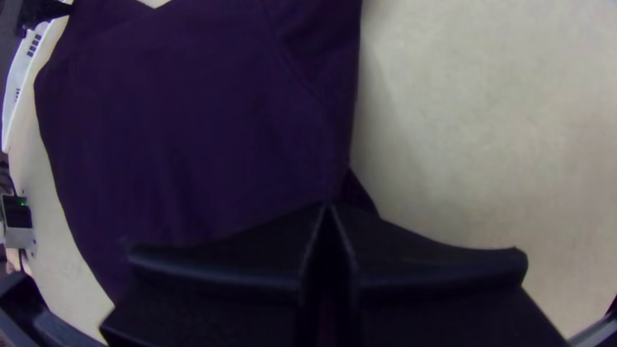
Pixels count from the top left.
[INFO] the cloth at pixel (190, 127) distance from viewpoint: 170 mm
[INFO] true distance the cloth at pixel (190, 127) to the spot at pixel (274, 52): 72 mm
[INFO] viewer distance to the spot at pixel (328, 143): 143 mm
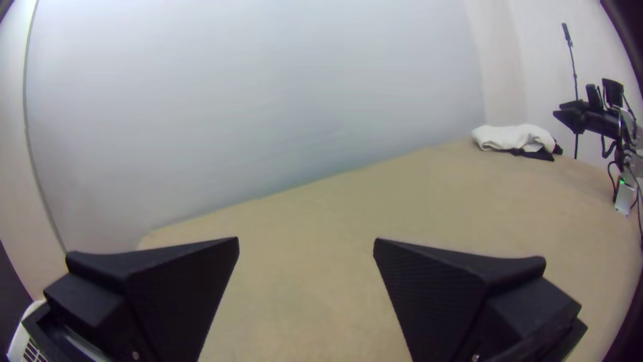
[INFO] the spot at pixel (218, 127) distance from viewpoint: 525 mm
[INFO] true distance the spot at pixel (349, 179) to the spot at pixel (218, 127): 337 mm
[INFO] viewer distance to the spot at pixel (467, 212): 300 mm
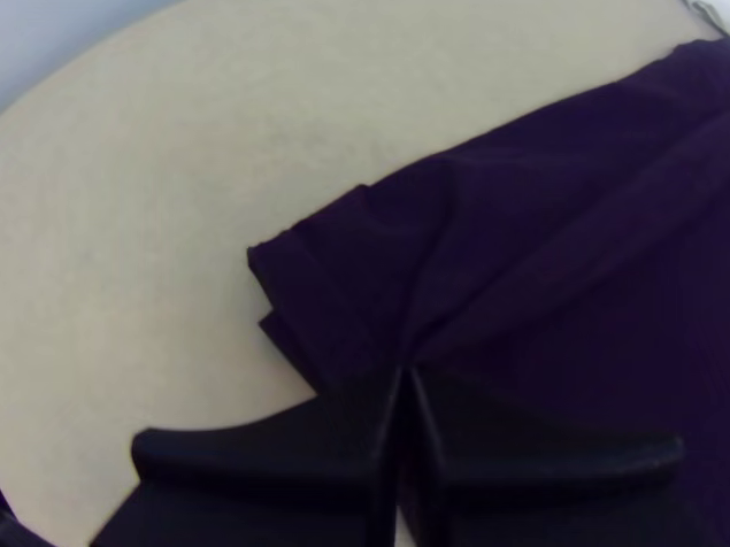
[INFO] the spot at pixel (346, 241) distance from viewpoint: 181 mm
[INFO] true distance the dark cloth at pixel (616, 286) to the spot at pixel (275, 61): 245 mm
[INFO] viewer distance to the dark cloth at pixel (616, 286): 189 mm
